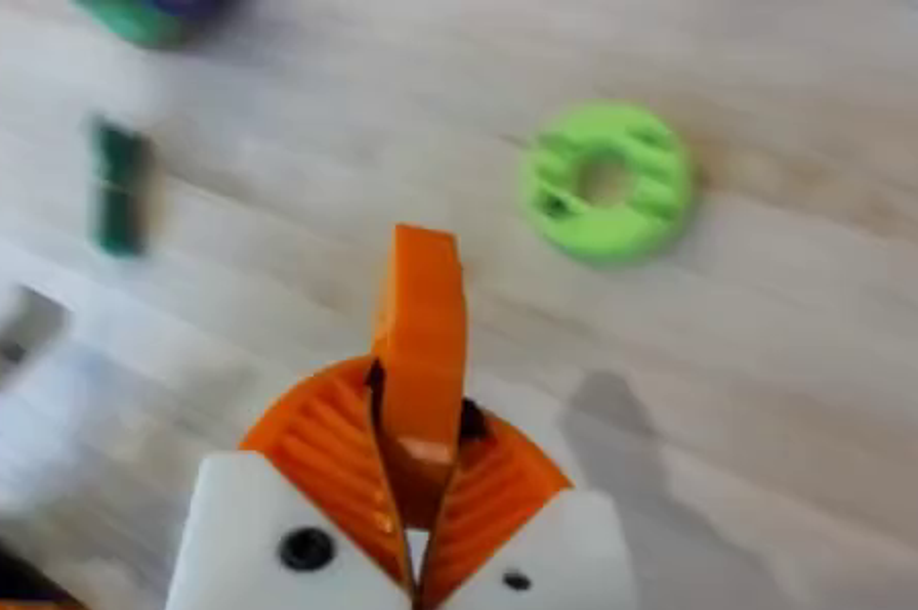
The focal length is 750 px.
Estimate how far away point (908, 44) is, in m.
0.39
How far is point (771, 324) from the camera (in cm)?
38.2
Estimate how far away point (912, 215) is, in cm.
37.1
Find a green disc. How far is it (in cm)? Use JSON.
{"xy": [607, 134], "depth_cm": 41.6}
